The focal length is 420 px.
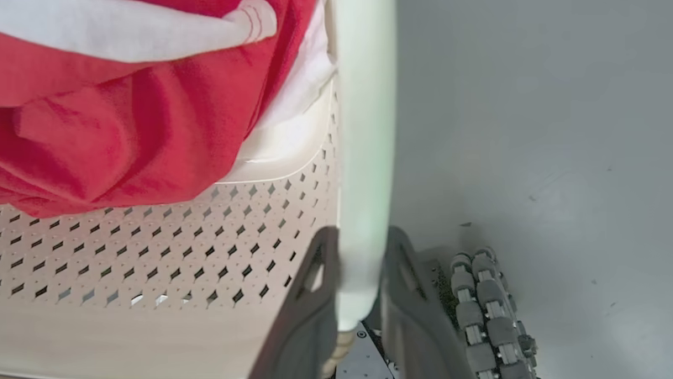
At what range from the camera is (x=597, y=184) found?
405 mm

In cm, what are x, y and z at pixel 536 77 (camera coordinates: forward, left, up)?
(38.2, -18.5, 10.4)

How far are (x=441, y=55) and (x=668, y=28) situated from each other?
0.635 ft

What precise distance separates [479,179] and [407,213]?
8.4 cm

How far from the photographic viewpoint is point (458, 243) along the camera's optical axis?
457 mm

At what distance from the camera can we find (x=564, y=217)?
424 millimetres

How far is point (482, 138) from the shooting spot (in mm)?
411

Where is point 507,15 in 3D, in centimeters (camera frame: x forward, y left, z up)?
(36.8, -15.1, 15.4)

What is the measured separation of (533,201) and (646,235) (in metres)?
0.125

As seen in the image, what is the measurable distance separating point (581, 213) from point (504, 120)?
13.2 cm

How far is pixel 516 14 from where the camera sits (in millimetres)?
366

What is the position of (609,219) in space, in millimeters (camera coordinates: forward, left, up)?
(417, -285, -31)

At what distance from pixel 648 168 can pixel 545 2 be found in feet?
0.624

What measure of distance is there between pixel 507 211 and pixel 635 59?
17.9 cm

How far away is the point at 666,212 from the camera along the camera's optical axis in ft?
1.319

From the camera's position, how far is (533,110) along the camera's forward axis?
0.392 meters

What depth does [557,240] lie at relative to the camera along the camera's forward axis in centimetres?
43.6

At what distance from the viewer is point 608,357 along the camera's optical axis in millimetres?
480
